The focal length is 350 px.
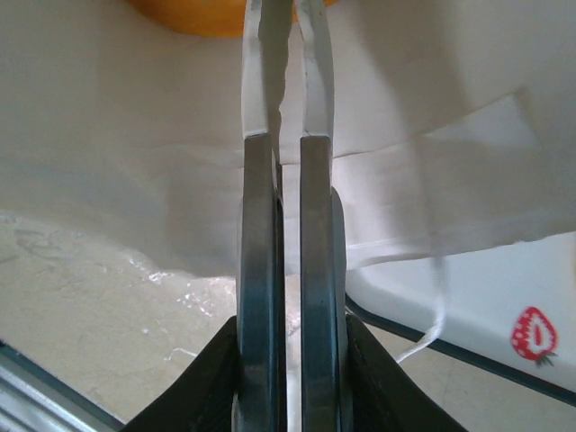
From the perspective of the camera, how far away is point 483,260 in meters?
0.238

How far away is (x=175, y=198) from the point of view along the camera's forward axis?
10.01 inches

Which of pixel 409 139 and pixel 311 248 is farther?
pixel 409 139

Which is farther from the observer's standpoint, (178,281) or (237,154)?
(178,281)

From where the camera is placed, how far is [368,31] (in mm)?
219

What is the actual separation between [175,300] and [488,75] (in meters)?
0.268

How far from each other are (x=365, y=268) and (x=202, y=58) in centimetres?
18.3

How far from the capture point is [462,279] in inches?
9.53

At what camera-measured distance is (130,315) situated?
0.284 metres

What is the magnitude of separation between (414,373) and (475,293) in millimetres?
77

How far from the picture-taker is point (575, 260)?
23.1 centimetres

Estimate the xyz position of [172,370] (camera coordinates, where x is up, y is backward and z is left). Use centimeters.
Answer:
(-13.0, -29.1, 9.6)

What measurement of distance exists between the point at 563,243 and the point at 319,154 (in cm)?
22.2

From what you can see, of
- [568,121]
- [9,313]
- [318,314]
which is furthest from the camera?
[9,313]

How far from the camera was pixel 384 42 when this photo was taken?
0.220 meters

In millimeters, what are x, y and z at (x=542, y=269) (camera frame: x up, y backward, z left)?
(-37, -234, -171)

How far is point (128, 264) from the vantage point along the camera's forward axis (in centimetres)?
27.4

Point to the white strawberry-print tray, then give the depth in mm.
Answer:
(486, 307), 244 mm
